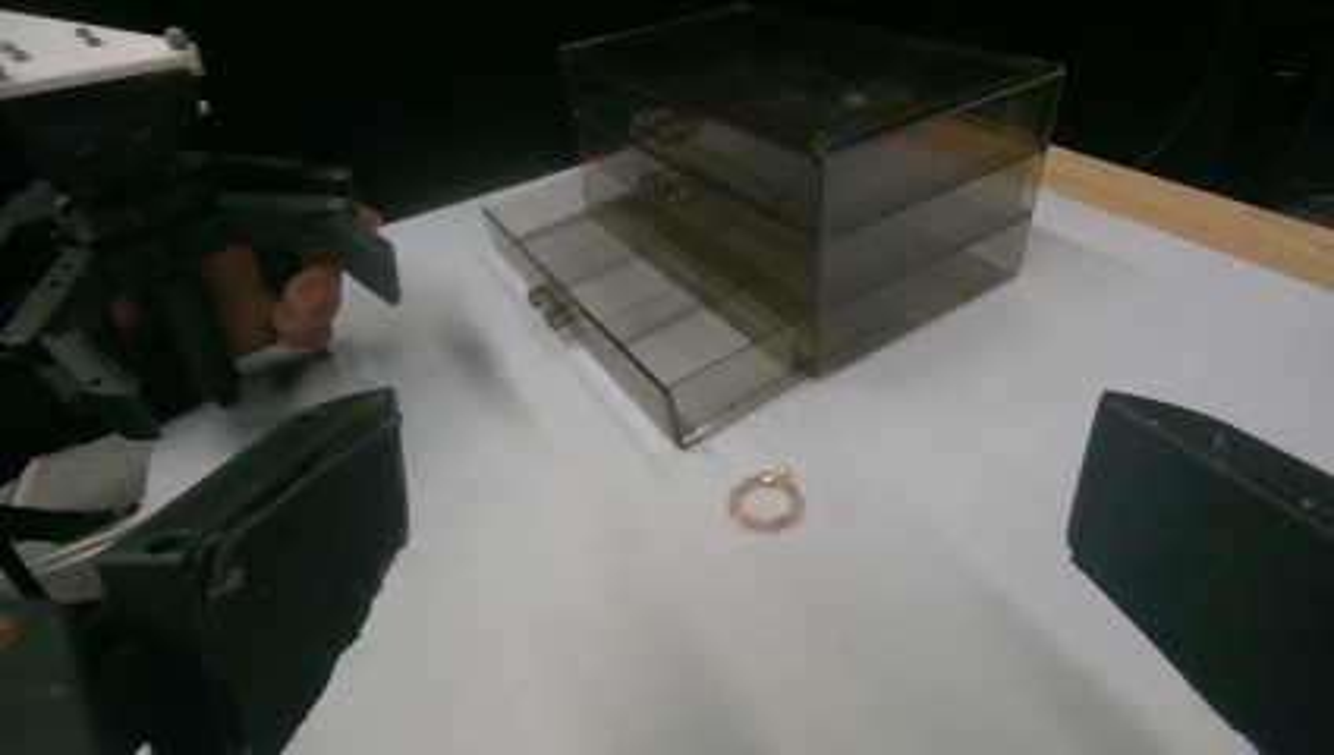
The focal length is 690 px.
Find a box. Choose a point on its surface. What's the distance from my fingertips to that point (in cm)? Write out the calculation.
Where the fingertips would meet: at (720, 416), depth ~ 11.2 cm
Box: at (791, 212), depth ~ 26.8 cm
Ahead = object depth - fingertip depth = 26.8 - 11.2 = 15.6 cm
Right of the fingertips ~ 4.0 cm
Down from the fingertips ~ -7.1 cm
Total distance = sqrt(ahead**2 + right**2 + down**2) = sqrt(15.6**2 + 4.0**2 + (-7.1)**2) = 17.6 cm
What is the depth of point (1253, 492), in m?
0.067
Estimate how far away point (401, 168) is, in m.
0.525
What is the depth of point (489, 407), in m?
0.318
